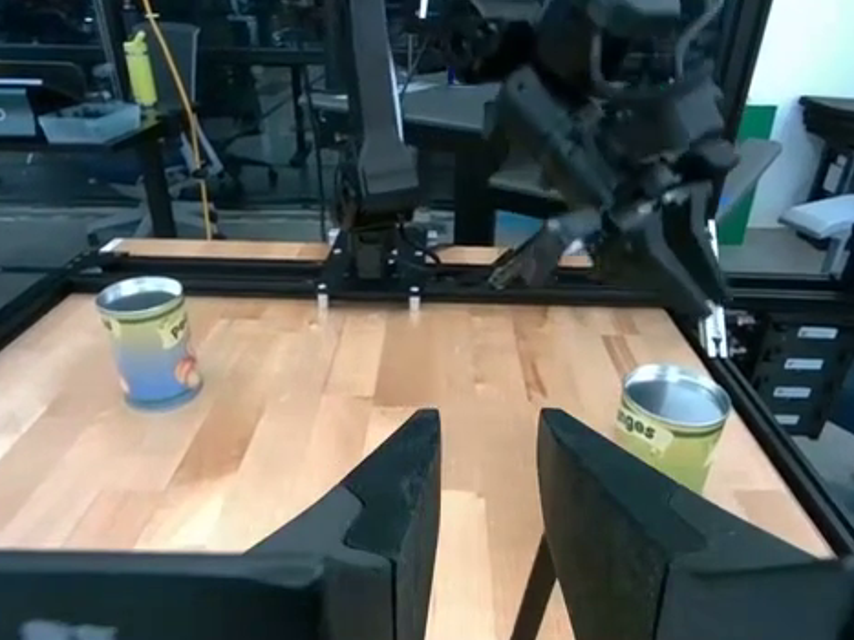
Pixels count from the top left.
| the can at pixel (139, 302) end-to-end length | 114 mm |
| estimated depth of the cylindrical tin at pixel (675, 405) | 379 mm |
